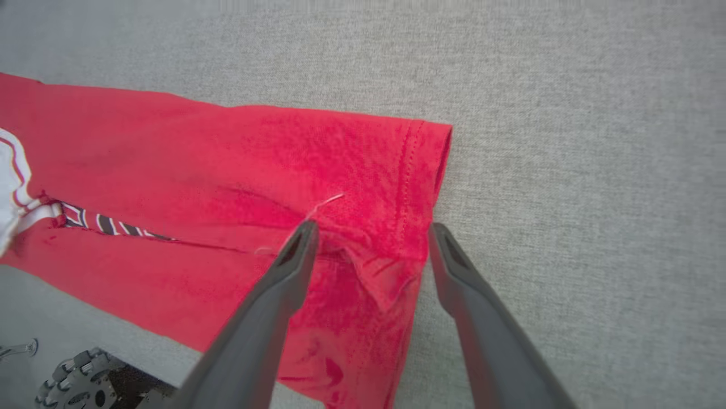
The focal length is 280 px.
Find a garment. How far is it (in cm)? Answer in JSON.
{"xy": [226, 170], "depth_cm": 15.4}
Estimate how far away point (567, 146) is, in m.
0.12
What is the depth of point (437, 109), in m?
0.14
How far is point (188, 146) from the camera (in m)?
0.16
